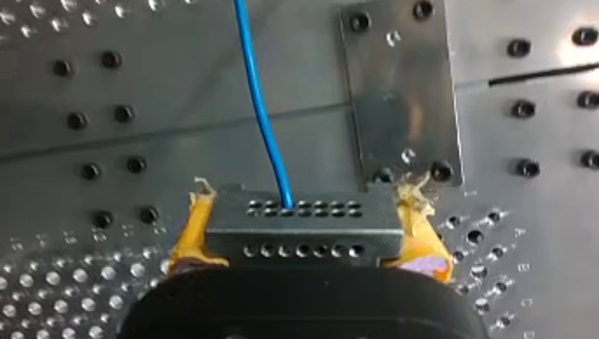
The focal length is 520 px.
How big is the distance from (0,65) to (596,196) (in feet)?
1.129

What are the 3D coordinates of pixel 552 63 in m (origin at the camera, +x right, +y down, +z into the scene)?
(0.128, -0.053, 0.268)

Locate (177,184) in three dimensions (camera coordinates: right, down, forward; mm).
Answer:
(-71, 9, 306)

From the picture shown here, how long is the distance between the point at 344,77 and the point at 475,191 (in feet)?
0.316

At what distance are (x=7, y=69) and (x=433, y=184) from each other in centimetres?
25.5

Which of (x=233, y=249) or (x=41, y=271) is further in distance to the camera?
(x=41, y=271)

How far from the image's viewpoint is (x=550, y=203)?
0.285m

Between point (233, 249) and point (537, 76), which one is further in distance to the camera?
point (537, 76)

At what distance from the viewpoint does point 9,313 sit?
34.8cm

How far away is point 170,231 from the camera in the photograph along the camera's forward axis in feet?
1.025

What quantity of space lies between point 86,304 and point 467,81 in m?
0.267

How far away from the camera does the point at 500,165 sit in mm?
286

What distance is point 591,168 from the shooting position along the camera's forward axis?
0.277m

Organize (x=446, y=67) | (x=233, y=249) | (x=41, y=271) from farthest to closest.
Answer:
(x=41, y=271)
(x=446, y=67)
(x=233, y=249)

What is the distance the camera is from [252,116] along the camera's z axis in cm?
29.0

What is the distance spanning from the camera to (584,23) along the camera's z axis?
26.1 centimetres

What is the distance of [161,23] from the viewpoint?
290 millimetres

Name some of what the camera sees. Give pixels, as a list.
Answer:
- blue cable (259, 105)
- grey connector (301, 228)
